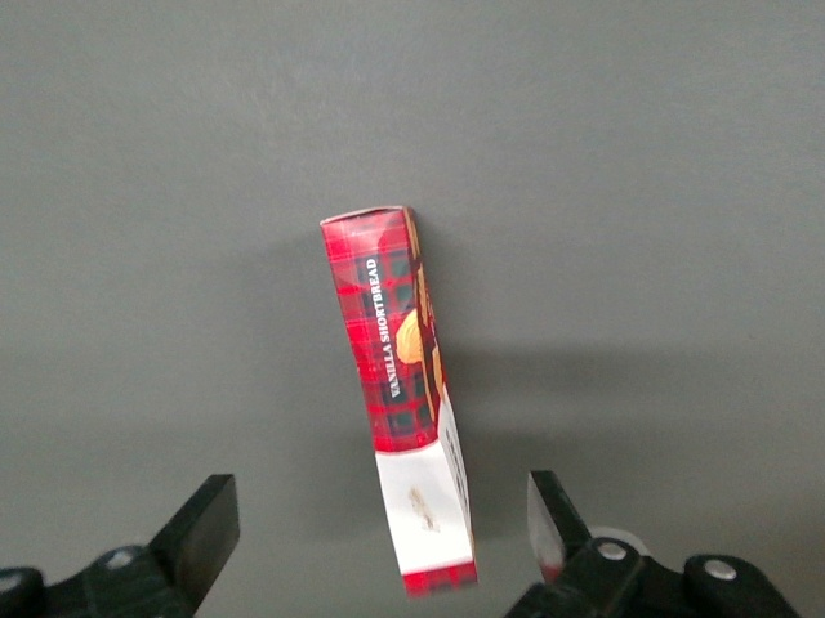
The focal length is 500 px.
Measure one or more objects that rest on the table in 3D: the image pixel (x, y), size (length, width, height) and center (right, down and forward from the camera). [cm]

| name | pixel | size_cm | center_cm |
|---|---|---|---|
| red shortbread box | [374, 254] | [21.0, 4.4, 10.4] | [-0.2, 4.6, 30.5] |

